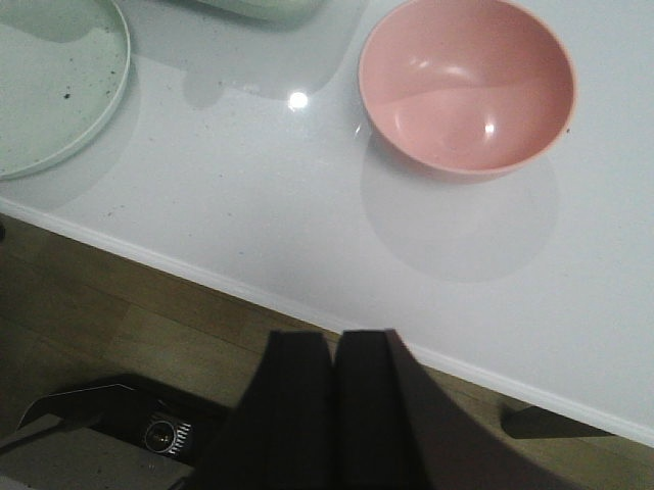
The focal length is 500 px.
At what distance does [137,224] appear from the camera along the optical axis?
343 mm

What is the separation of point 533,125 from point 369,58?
120mm

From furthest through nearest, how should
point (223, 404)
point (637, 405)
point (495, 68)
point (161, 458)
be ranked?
point (223, 404) → point (161, 458) → point (495, 68) → point (637, 405)

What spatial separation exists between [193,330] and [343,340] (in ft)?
3.479

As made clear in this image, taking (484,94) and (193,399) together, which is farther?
(193,399)

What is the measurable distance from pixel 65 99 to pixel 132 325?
84.0cm

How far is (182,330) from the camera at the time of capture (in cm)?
110.9

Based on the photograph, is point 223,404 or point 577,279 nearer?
point 577,279

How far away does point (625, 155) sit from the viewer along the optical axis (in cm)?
36.0

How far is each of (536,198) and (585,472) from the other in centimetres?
90.2

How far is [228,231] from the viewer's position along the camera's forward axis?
1.124 ft

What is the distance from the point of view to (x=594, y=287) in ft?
1.085

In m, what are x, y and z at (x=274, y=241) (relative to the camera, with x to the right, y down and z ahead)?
(-0.034, 0.006, 0.341)

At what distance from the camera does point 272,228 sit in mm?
344

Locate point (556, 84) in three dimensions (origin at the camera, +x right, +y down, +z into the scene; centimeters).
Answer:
(15.1, -9.7, 33.0)

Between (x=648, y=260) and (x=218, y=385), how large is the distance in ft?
2.979

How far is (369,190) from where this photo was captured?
354mm

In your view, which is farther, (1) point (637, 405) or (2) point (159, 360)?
(2) point (159, 360)

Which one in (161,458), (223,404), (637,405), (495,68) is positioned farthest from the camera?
(223,404)

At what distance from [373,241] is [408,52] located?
0.435ft

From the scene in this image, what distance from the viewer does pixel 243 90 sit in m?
0.379

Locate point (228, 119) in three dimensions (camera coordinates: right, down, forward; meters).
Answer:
(-0.070, -0.083, 0.370)

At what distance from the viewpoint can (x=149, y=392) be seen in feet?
3.365
